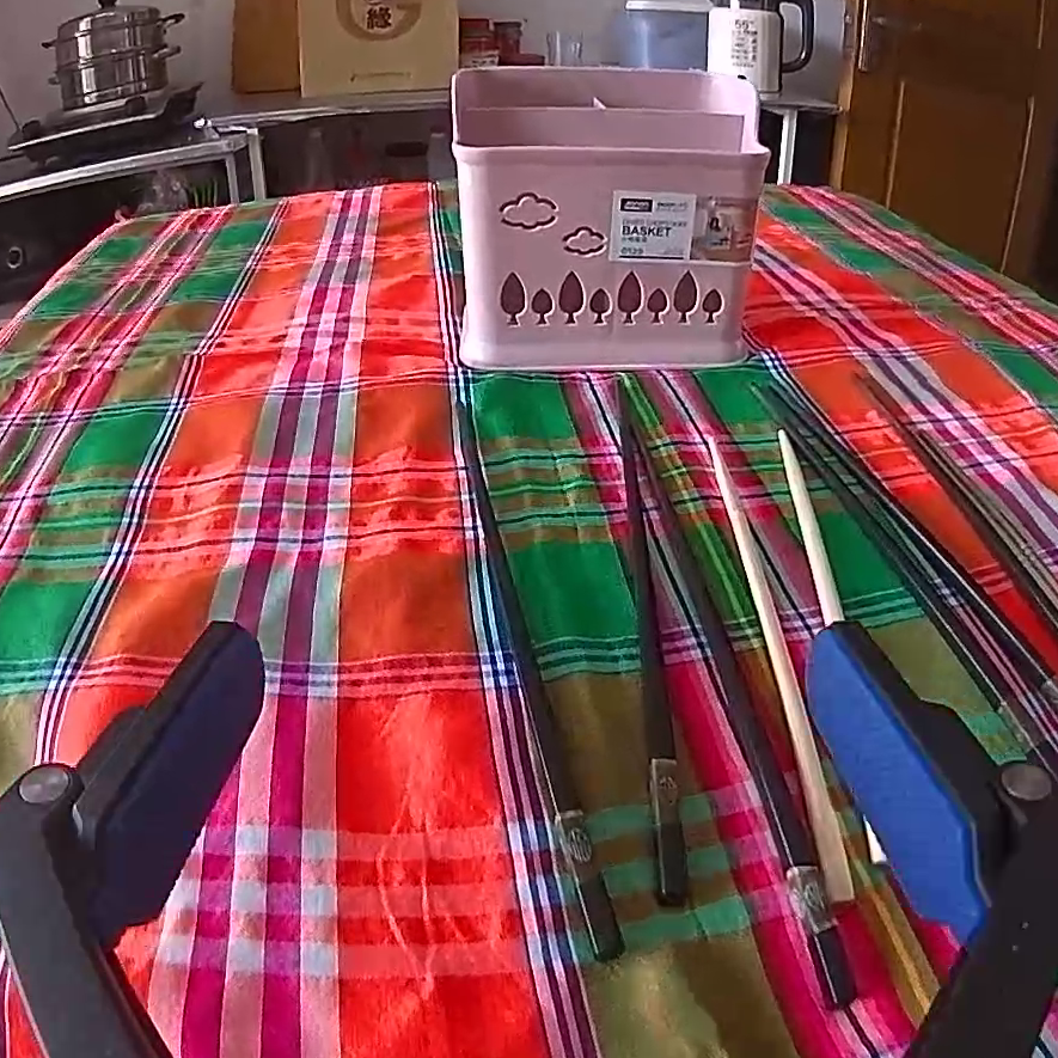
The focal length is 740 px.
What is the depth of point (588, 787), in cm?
17.1
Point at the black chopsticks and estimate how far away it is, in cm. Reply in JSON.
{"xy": [643, 605], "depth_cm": 22.4}
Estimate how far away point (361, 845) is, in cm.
15.4
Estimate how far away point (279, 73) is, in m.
1.416
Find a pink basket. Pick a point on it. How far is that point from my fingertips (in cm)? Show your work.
Where the fingertips would meet: at (536, 616), depth ~ 13.1 cm
Pink basket: at (607, 228), depth ~ 32.9 cm
Ahead = object depth - fingertip depth = 32.9 - 13.1 = 19.8 cm
Right of the fingertips ~ 3.2 cm
Down from the fingertips ~ -12.5 cm
Straight-line distance = sqrt(ahead**2 + right**2 + down**2) = sqrt(19.8**2 + 3.2**2 + (-12.5)**2) = 23.6 cm
